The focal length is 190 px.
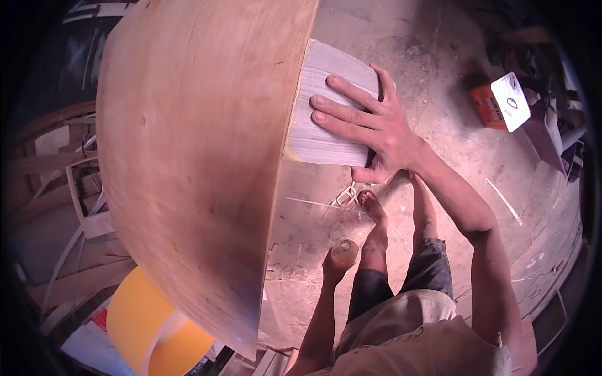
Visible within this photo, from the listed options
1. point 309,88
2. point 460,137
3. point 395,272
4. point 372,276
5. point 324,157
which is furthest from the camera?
point 395,272

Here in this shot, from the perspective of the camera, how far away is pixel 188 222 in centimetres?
30.9

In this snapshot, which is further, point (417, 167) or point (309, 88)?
point (417, 167)

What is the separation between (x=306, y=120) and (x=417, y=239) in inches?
21.70

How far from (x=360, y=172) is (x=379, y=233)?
64.7 centimetres

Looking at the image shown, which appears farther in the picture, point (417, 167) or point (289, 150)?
point (417, 167)

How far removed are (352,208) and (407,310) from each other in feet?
2.534

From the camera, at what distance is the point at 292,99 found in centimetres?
17.8

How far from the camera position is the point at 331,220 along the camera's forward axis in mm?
1194

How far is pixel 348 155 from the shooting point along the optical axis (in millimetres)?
239

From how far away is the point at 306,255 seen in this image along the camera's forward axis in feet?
4.520

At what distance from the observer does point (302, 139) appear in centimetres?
20.4

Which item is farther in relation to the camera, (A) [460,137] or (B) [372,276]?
(A) [460,137]

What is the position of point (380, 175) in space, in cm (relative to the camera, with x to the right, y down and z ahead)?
(10.8, -2.5, 24.0)

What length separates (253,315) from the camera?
343 mm

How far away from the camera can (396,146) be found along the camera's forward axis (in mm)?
204

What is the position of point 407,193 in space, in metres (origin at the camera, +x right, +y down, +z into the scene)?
(0.606, -0.002, 0.960)

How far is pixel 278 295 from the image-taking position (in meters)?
1.596

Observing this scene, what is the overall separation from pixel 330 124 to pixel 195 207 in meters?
0.244

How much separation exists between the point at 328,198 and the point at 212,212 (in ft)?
3.064

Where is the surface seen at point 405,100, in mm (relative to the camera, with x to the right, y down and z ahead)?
(541, -480, 793)

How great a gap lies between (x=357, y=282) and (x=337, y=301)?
1.092 m

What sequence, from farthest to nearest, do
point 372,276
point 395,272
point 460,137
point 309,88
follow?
1. point 395,272
2. point 460,137
3. point 372,276
4. point 309,88
